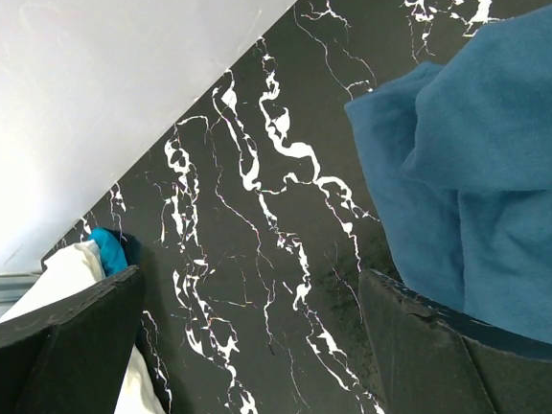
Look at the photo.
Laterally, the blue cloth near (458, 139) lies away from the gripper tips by 8.4 centimetres to the right.
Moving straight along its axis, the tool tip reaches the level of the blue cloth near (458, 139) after 4.3 centimetres.
